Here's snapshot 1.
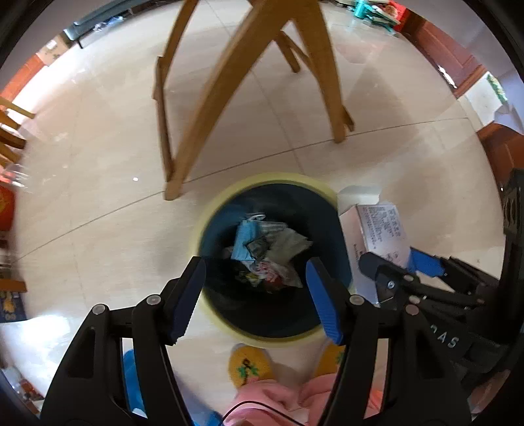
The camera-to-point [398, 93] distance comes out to 705 millimetres.
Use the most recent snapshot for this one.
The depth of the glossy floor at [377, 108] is 663 millimetres.
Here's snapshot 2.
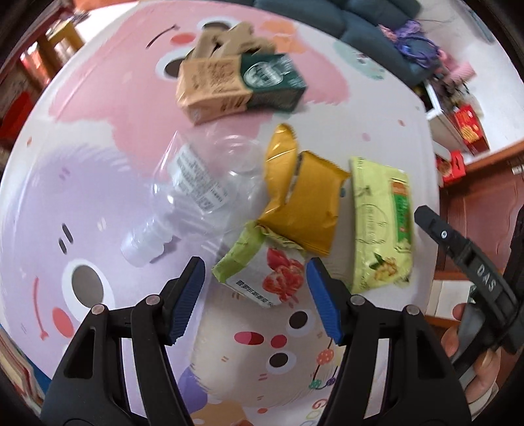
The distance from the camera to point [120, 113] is 157 millimetres.
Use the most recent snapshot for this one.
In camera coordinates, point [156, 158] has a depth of 159 millimetres.
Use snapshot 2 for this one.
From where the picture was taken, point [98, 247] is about 134 millimetres away.
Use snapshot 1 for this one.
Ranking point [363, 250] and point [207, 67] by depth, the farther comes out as point [207, 67].
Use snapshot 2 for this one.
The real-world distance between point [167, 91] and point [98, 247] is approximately 167 millimetres.
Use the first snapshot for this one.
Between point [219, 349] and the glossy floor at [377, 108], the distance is 1033 millimetres.
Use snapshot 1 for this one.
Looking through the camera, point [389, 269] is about 120 millimetres away.
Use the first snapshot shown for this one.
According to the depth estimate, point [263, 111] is 627 millimetres from the camera.
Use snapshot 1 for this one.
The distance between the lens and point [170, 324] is 68 millimetres.
